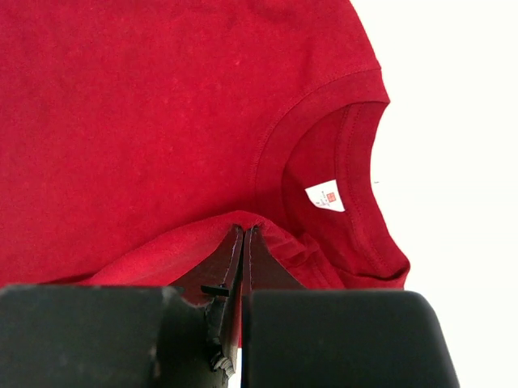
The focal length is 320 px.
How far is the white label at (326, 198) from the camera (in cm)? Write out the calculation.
True size: about 2.0 cm
Edge pixels: (313, 203), (339, 195)
Size in the image = sqrt((339 - 313)^2 + (203 - 195)^2) = 27 px
Depth = focal length * true size / size in the image = 320 * 2.0 / 27 = 23.7 cm
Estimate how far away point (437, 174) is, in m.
0.237
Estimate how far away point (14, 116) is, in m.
0.239
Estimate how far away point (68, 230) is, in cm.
26.7
